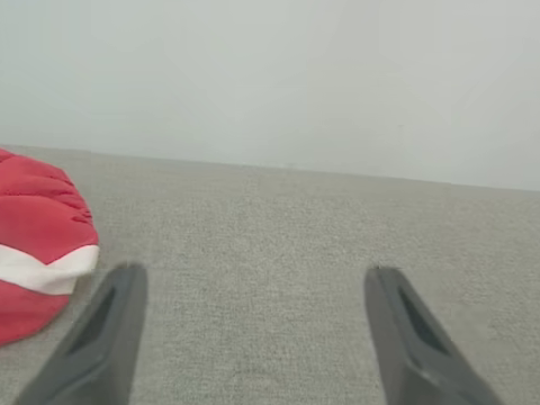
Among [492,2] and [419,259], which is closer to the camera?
[419,259]

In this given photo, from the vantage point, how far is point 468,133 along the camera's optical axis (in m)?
0.665

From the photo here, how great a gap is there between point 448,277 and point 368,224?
0.224 ft

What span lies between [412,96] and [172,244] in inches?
16.47

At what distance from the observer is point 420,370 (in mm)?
78

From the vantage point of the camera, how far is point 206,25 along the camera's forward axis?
0.577m

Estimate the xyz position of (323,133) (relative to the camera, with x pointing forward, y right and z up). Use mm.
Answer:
(642, 61, 78)

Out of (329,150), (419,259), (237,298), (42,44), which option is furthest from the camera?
(329,150)

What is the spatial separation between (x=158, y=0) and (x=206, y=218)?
0.314m

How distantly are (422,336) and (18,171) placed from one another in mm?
248

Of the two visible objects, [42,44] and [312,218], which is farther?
[42,44]

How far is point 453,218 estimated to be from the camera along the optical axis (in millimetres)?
399

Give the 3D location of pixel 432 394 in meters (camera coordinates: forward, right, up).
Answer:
(0.076, 0.023, -0.027)

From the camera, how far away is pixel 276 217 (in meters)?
0.359

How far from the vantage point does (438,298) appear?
298 mm

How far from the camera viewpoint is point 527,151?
685mm

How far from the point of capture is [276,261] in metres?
0.309

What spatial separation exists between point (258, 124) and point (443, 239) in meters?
0.315

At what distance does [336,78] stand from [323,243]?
328 mm

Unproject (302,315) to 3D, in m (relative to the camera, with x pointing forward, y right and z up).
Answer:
(0.268, 0.016, -0.057)

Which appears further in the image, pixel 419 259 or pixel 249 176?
pixel 249 176

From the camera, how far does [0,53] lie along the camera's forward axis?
0.560 m

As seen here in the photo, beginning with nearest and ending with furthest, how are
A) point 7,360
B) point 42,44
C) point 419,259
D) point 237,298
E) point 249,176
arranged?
point 7,360 → point 237,298 → point 419,259 → point 249,176 → point 42,44
